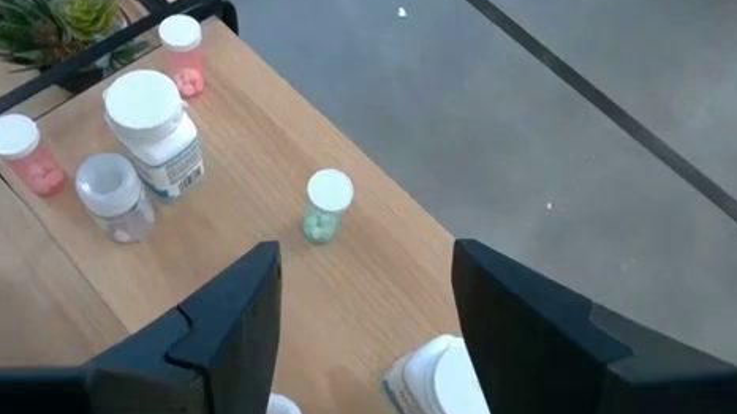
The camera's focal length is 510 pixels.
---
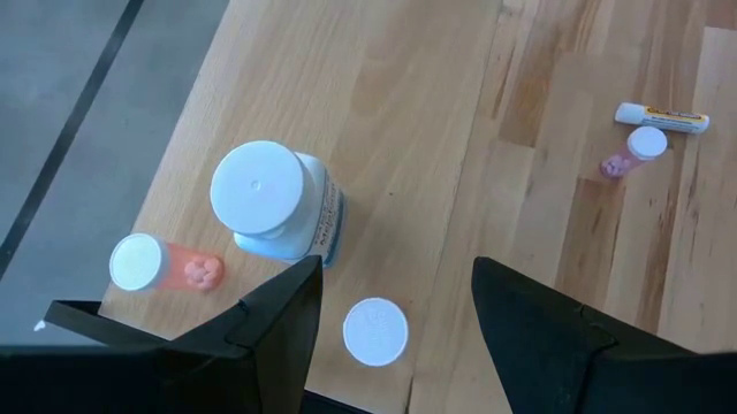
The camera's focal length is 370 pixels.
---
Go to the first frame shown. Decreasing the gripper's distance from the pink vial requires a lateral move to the left.
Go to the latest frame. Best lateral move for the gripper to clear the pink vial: left.
